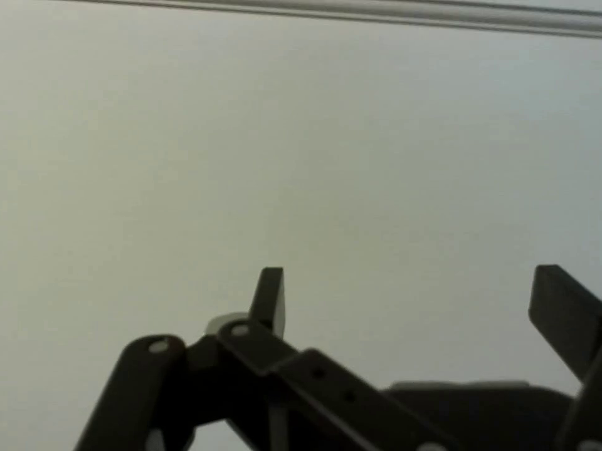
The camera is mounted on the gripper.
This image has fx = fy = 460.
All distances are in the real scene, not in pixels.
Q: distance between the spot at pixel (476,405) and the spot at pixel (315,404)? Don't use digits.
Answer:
Three centimetres
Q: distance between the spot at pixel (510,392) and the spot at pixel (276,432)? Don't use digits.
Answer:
Five centimetres
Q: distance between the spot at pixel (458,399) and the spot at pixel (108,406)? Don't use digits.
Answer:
Seven centimetres
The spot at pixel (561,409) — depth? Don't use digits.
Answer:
Nine centimetres
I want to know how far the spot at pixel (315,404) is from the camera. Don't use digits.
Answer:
Eight centimetres
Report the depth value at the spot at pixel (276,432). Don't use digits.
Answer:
Ten centimetres
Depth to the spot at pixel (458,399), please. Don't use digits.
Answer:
Nine centimetres
